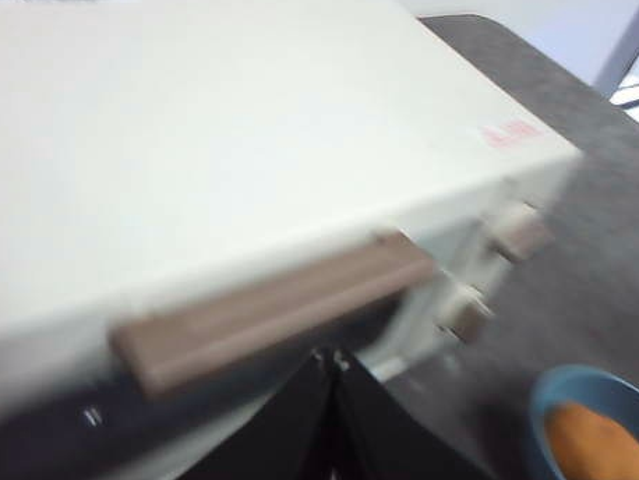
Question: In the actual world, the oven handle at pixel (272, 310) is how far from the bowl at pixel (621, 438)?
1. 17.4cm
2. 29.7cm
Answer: 2. 29.7cm

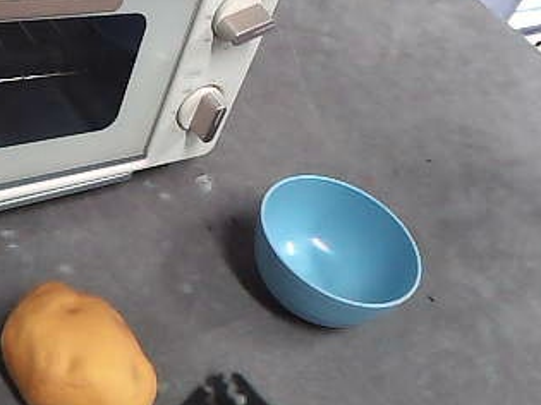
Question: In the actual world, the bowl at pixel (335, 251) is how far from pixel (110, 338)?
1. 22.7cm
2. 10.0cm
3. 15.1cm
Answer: 1. 22.7cm

